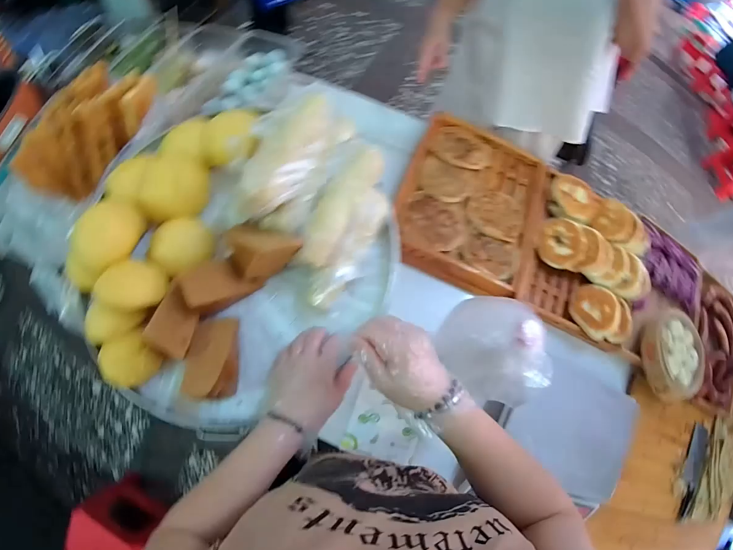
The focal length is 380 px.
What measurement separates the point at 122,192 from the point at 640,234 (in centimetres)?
110.7

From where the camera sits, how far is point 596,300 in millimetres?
714

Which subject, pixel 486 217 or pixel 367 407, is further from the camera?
pixel 486 217

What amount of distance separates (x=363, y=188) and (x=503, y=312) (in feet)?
0.815

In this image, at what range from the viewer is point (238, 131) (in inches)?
22.19

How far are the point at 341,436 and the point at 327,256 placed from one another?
358 mm

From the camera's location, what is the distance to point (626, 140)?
2073mm

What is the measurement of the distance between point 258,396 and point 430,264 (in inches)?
16.31

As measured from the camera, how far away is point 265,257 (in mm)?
467

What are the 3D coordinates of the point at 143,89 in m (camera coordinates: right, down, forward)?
(-0.392, -0.333, 0.525)

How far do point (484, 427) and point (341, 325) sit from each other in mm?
246

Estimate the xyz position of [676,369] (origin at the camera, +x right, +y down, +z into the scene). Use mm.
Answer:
(732, 210, 643)

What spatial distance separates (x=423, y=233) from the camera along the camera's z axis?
2.472ft

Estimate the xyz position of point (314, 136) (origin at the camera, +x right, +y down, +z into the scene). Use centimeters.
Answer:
(-7.0, -19.0, 49.0)

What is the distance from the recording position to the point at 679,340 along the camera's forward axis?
26.22 inches

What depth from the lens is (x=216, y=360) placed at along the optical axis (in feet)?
1.431

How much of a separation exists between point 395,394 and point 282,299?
0.798 ft

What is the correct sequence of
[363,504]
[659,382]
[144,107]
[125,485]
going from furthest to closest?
[125,485], [659,382], [144,107], [363,504]

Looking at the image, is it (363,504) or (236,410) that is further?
(236,410)

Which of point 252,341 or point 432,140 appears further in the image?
point 432,140

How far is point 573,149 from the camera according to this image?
938 millimetres

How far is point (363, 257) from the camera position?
0.523 meters

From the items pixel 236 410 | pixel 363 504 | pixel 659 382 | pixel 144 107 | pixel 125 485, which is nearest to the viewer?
pixel 363 504
